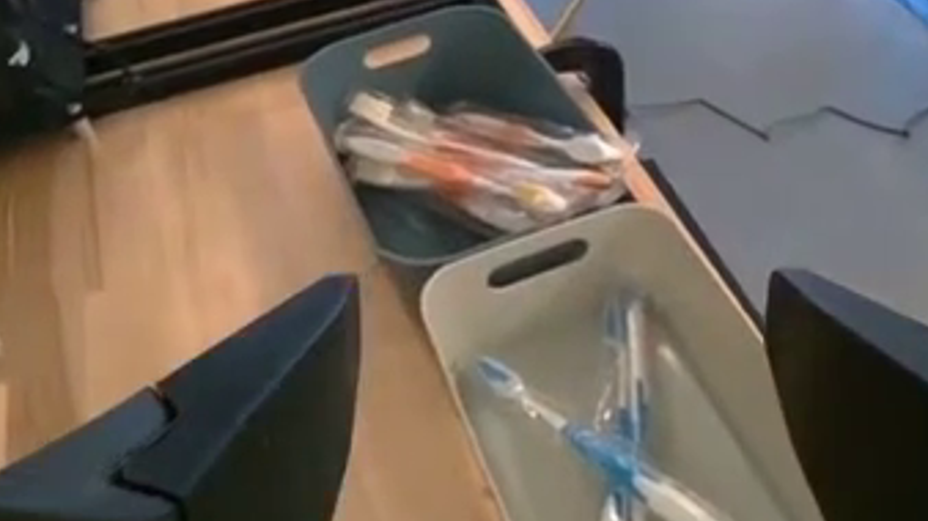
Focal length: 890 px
displacement to the toothbrush @ (693, 519), fingertip origin, gripper axes
Answer in a sentence. -> The fingertips will meet the toothbrush @ (693, 519) after a gripper-frame move of 7.4cm right, 22.7cm down and 20.4cm forward.
